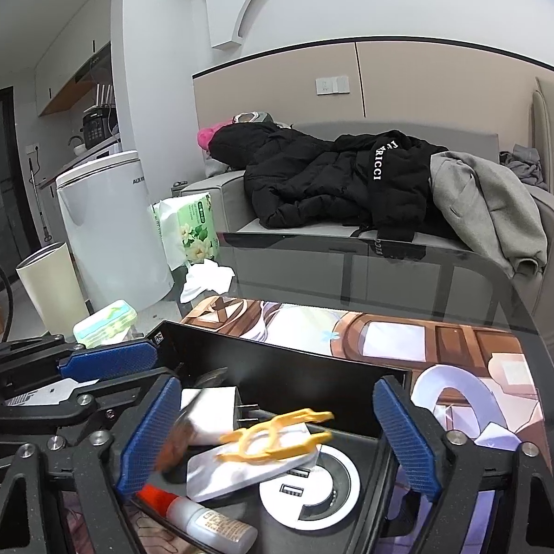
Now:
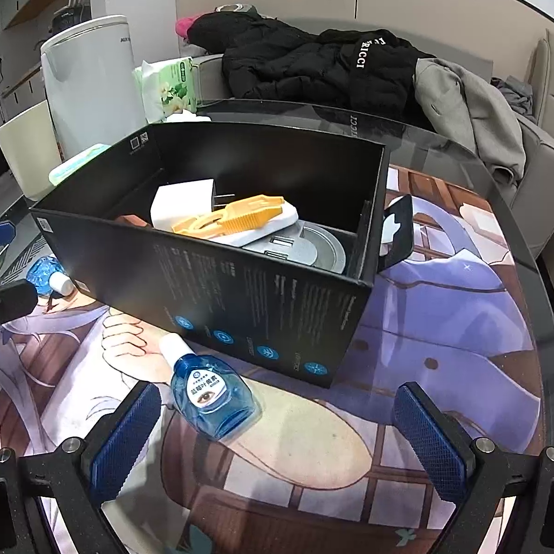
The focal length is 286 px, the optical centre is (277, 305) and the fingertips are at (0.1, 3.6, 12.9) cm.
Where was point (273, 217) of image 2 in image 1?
[292, 456]
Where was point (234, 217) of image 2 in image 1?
[257, 455]
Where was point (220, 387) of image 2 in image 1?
out of view
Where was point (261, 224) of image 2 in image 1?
[280, 463]
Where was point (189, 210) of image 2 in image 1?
[213, 427]
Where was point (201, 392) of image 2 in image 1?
out of view
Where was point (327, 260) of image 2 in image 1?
[342, 485]
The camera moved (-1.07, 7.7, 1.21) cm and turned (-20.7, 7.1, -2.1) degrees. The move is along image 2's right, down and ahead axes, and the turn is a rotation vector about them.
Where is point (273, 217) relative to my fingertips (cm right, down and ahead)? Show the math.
In image 1: (292, 456)
Lens distortion: too large to triangulate
Depth by eye ≈ 15.5 cm
Right of the camera ≈ -0.3 cm
Down from the camera ≈ -5.0 cm
From the fingertips = (right, down, depth) - fingertips = (-0.3, -5.0, 15.5) - (0.1, 3.6, 12.9) = (-0.4, -8.6, 2.6) cm
Is that point where the fingertips would close? no
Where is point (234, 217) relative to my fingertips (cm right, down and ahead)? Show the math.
In image 1: (257, 455)
Lens distortion: too large to triangulate
Depth by eye ≈ 15.5 cm
Right of the camera ≈ -2.5 cm
Down from the camera ≈ -5.0 cm
From the fingertips = (right, down, depth) - fingertips = (-2.5, -5.0, 15.5) - (0.1, 3.6, 12.9) = (-2.6, -8.6, 2.6) cm
Is that point where the fingertips would close? no
